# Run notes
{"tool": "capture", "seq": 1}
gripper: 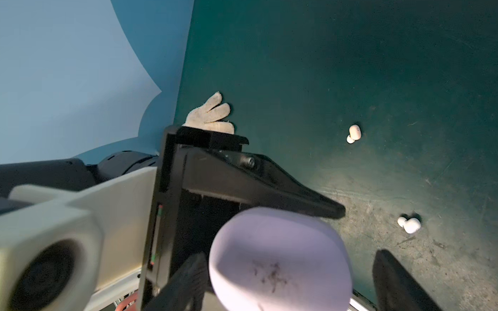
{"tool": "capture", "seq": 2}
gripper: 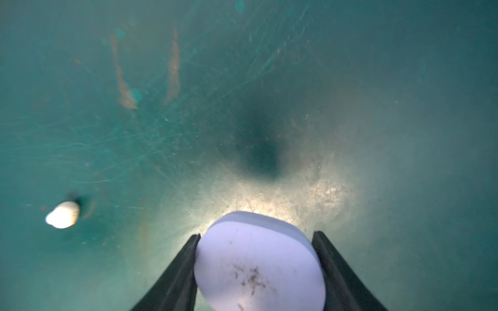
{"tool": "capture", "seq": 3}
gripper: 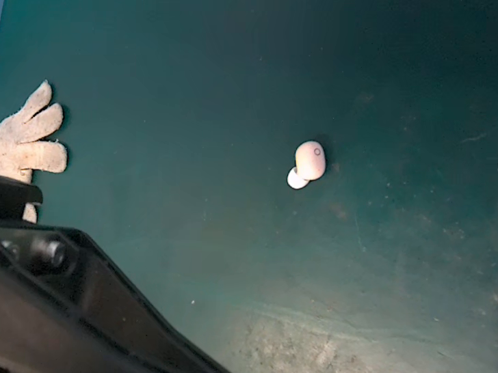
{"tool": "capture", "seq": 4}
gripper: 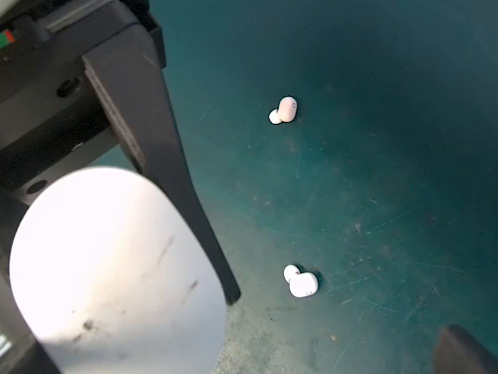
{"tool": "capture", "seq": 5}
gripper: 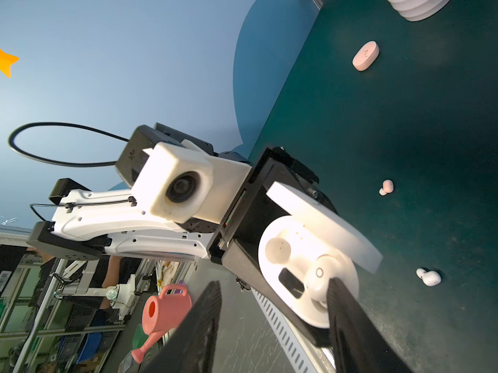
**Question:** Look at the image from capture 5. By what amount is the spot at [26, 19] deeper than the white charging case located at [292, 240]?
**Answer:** around 34.6 cm

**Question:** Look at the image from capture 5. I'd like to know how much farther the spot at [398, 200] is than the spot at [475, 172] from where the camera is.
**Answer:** around 7.0 cm

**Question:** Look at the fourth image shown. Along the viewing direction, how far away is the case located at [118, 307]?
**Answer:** around 9.1 cm

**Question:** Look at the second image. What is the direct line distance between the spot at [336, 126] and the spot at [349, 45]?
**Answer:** around 5.6 cm

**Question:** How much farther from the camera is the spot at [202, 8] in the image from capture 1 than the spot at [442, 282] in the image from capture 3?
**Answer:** 29.5 cm

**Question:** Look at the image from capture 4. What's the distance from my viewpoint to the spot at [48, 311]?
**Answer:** around 8.7 cm

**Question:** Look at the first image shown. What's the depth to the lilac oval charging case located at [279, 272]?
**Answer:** around 9.8 cm

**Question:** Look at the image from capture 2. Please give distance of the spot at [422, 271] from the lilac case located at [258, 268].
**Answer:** around 16.6 cm

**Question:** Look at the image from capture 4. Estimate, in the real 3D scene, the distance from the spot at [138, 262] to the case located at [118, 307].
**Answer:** around 1.0 cm

